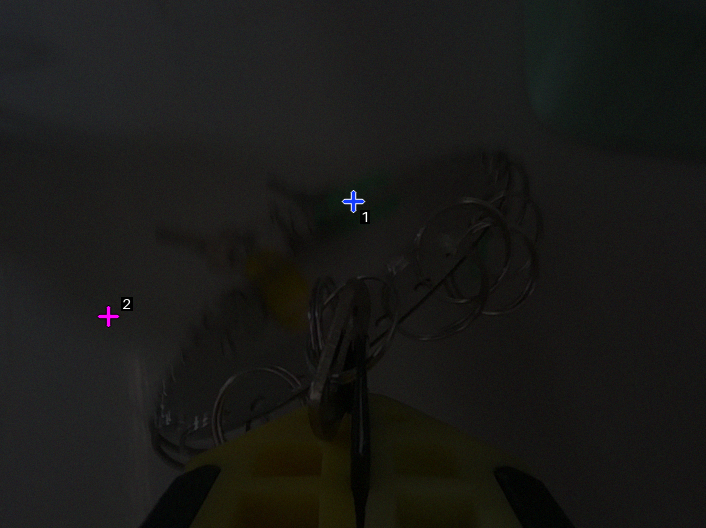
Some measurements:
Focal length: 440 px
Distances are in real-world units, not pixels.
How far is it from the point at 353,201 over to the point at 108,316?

I get 13.5cm.

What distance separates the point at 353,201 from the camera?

Depth: 23.4cm.

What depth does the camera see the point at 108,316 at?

20.8cm, roughly.

